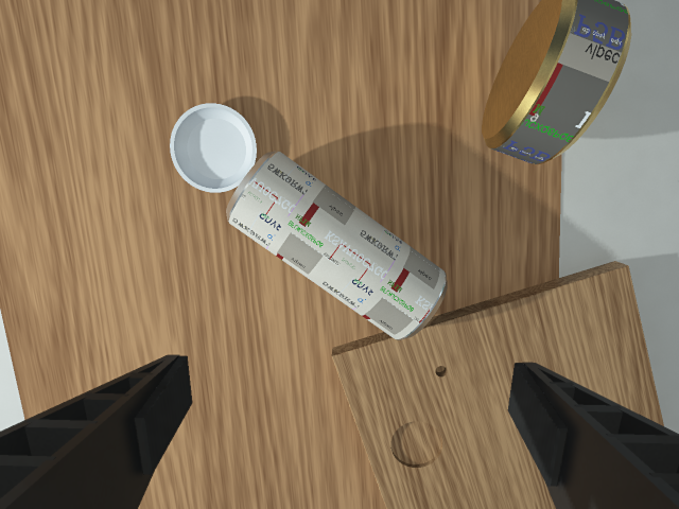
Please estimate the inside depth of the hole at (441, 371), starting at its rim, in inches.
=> 0.3
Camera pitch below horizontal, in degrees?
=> 79
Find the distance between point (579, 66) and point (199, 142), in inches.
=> 8.6
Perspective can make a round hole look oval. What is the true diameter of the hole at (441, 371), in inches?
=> 0.3
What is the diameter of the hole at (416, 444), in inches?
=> 1.4
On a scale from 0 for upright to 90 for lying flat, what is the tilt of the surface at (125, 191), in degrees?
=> 90
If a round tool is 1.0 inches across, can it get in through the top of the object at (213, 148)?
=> yes
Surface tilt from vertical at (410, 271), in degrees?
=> 53
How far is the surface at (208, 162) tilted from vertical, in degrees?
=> 90
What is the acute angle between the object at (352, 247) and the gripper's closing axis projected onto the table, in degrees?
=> 35
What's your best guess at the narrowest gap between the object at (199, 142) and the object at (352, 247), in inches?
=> 0.2
